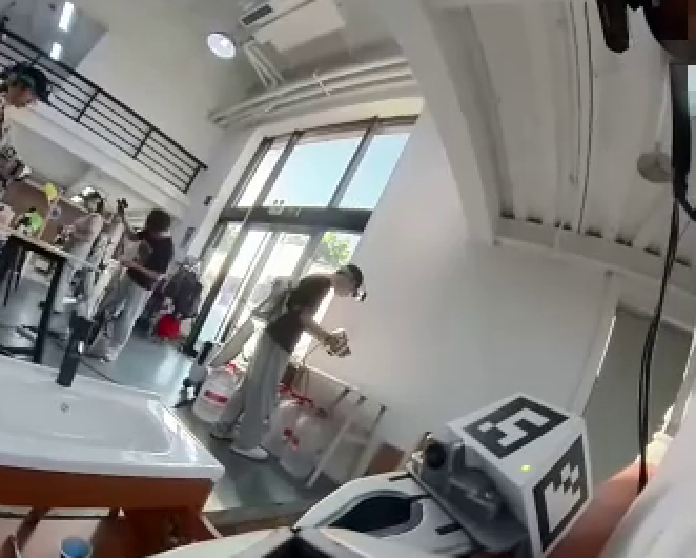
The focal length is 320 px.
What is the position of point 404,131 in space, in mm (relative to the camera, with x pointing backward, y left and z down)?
(-4421, -787, -2014)

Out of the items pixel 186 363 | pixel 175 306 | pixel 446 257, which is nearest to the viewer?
pixel 446 257

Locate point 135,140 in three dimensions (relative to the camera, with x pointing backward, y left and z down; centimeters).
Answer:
(-509.8, 368.0, -276.8)

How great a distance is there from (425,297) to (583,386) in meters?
1.416

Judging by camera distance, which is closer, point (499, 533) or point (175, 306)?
point (499, 533)

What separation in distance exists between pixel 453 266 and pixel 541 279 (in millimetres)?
732

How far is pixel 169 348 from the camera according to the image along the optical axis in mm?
4012

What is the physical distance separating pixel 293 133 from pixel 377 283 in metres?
3.877

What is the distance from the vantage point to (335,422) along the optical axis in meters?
2.135

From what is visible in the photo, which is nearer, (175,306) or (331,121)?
(175,306)

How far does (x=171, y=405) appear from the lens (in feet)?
6.822

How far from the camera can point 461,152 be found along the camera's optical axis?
2065 mm

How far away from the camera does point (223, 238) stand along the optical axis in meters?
5.261

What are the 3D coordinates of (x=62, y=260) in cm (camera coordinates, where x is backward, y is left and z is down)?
(-135.5, 151.7, -20.5)

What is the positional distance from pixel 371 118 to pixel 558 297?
374.8cm

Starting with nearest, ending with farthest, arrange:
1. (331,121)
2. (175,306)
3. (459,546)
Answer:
(459,546), (175,306), (331,121)

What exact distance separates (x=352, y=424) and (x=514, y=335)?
141.7 centimetres

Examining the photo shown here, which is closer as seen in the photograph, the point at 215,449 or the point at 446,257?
the point at 215,449

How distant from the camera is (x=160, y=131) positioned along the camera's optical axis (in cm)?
541.4

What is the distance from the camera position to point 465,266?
2.791 m

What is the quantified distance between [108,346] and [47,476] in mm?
2527

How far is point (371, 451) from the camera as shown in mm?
2233

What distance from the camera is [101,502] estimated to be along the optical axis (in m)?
0.352
